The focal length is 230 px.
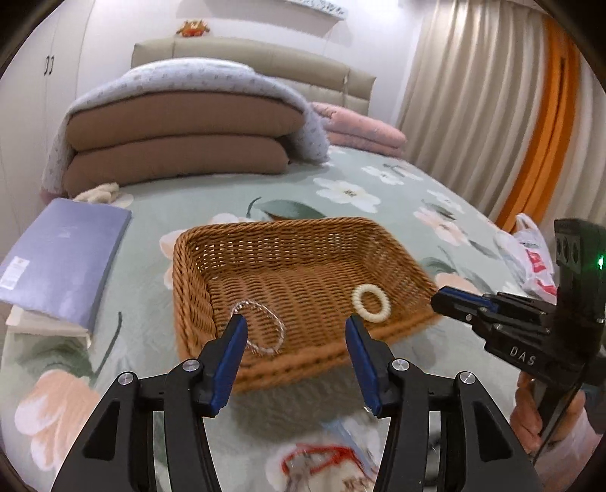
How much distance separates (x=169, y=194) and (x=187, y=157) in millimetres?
112

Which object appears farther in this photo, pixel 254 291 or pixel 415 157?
pixel 415 157

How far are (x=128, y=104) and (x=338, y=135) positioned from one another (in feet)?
3.64

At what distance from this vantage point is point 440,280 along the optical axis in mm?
388

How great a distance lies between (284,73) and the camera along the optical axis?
4.191 ft

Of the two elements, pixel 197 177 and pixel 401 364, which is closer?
pixel 401 364

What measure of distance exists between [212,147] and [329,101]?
58.17 inches

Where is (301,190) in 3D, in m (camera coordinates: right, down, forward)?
(0.008, -0.168, 0.561)

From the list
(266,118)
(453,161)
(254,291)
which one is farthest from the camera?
(453,161)

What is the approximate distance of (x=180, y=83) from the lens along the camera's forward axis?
0.37m

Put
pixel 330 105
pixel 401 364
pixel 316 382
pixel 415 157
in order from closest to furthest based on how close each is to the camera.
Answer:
pixel 401 364 → pixel 316 382 → pixel 330 105 → pixel 415 157

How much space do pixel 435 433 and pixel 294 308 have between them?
0.23 metres

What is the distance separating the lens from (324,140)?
0.69 m

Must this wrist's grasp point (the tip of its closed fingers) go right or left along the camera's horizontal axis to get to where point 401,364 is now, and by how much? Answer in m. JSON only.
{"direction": "right", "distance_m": 0.036}

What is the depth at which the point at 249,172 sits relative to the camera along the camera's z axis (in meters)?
0.59

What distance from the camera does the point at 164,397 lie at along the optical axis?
5.3 centimetres

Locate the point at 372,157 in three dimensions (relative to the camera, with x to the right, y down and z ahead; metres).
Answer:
(0.424, -0.582, 1.200)

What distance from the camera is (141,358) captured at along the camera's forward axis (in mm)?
181

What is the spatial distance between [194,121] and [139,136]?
137 mm

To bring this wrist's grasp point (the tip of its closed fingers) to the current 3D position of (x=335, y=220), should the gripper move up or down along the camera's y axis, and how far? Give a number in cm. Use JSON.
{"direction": "up", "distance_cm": 9.0}

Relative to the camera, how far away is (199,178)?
1.701 ft

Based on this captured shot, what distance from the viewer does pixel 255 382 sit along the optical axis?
0.472 feet

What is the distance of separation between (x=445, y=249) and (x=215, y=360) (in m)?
0.58

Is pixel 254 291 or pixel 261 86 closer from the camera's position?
pixel 254 291

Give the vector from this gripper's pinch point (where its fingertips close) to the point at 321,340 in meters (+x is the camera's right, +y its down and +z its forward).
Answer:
(0.025, 0.050, 0.105)

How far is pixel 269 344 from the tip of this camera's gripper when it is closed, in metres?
0.10

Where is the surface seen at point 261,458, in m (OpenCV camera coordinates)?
(-0.031, 0.167, 0.142)
